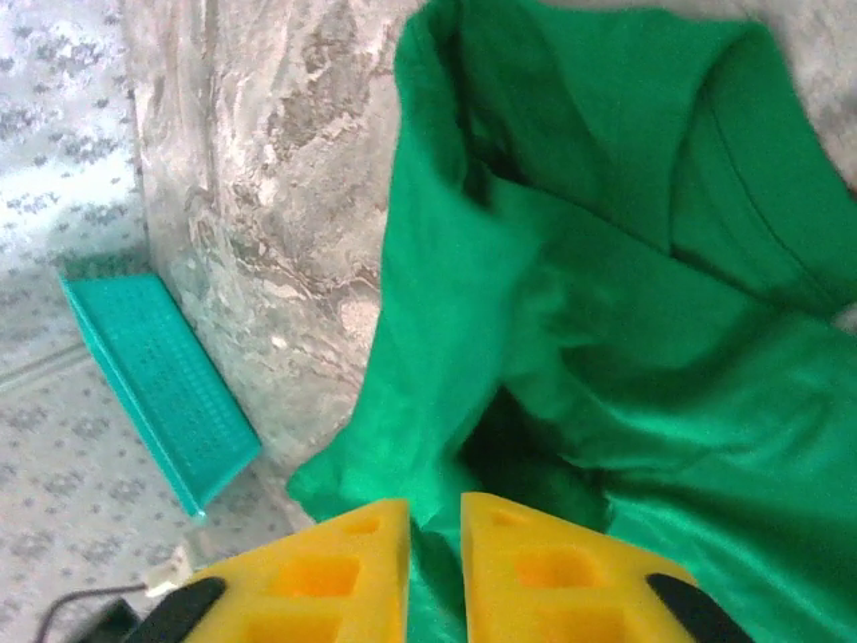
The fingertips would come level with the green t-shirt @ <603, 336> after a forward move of 3.5 in.
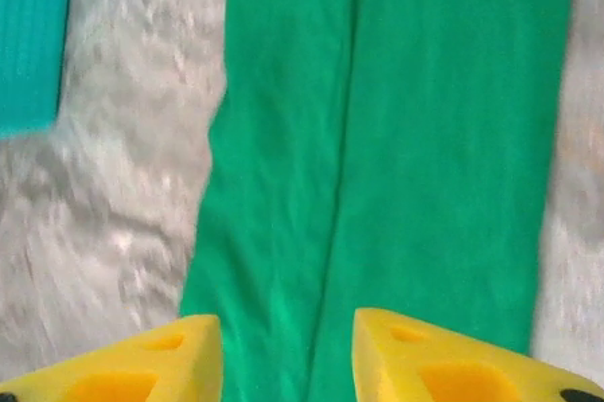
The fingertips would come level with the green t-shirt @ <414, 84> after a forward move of 7.2 in.
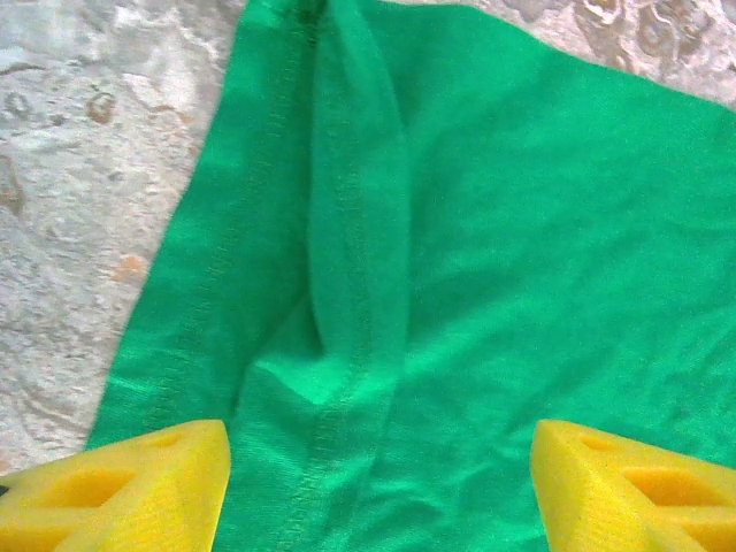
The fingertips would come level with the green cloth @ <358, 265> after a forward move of 2.0 in.
